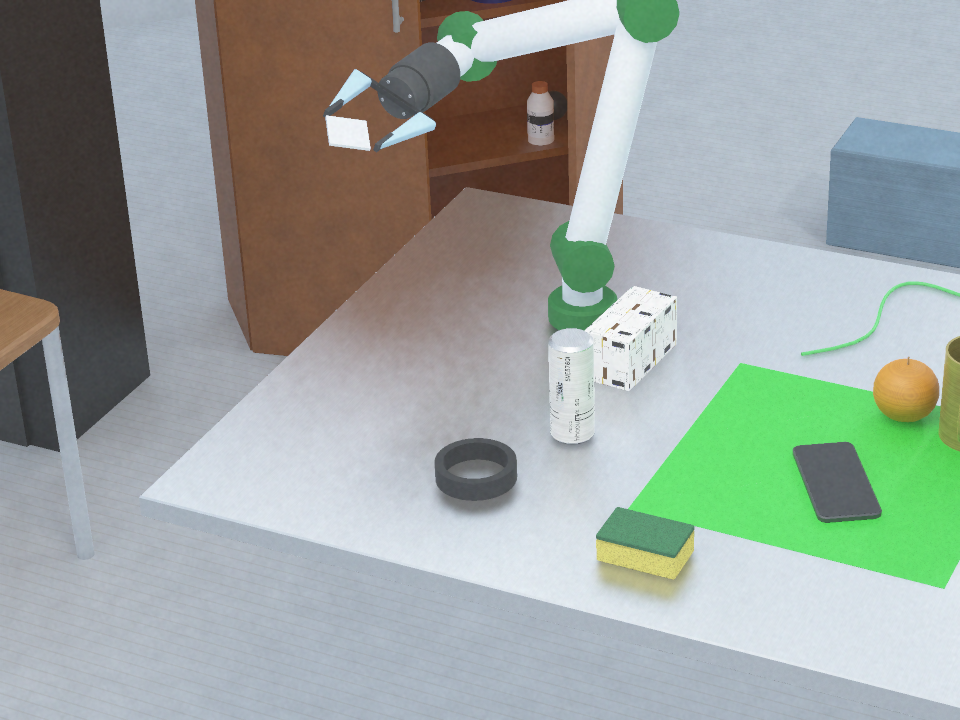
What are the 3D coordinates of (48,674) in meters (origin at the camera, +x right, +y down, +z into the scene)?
(-0.653, 0.476, 3.248)

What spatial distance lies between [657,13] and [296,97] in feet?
4.235

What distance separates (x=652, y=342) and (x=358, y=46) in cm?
118.9

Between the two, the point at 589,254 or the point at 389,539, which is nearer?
the point at 389,539

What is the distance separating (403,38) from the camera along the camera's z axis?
11.938ft

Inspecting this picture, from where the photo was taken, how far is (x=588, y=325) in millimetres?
2768

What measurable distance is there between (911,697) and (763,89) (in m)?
3.043

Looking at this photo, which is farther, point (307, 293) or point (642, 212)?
point (642, 212)

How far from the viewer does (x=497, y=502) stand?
246.0 cm

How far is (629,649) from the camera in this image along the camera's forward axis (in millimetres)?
3248

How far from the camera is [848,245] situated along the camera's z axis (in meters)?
4.319

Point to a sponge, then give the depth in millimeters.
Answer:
(645, 542), 2322 millimeters

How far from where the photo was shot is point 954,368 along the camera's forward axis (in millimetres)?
2471

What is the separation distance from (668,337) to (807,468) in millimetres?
319

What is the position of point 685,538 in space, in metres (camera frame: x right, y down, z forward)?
(0.223, 0.193, 2.326)

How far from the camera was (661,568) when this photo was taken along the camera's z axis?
2319mm

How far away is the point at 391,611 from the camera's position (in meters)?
3.351

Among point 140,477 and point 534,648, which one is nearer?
point 534,648
